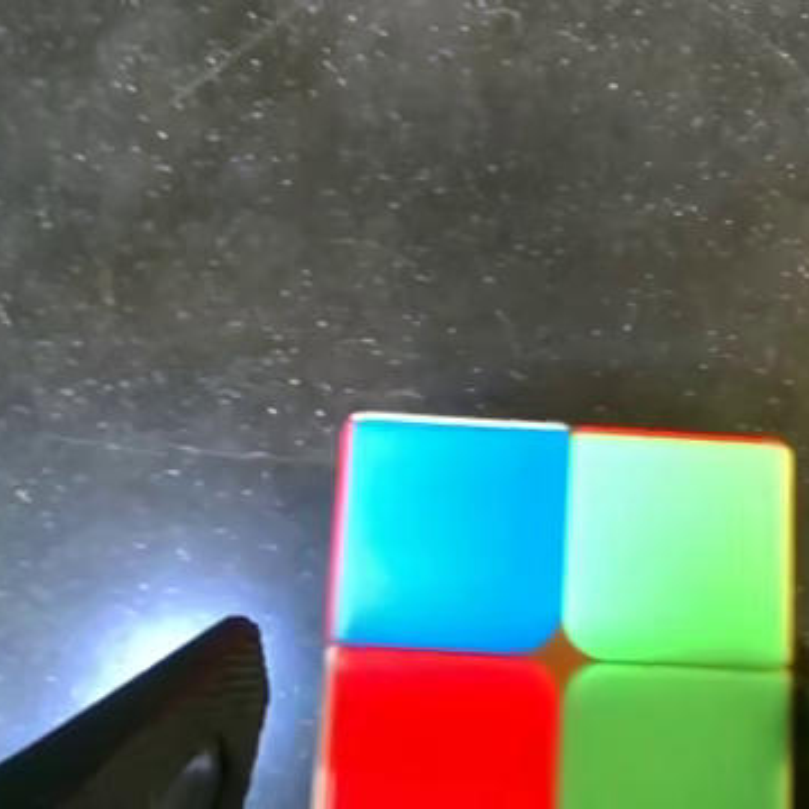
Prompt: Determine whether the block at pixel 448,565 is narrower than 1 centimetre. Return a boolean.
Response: False

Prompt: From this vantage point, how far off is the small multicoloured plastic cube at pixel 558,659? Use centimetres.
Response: It's 7.6 centimetres away.

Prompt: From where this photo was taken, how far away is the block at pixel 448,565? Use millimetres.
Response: Maybe 77 millimetres.

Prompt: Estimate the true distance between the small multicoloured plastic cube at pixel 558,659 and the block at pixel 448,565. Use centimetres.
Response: Best guess: 1.5 centimetres.

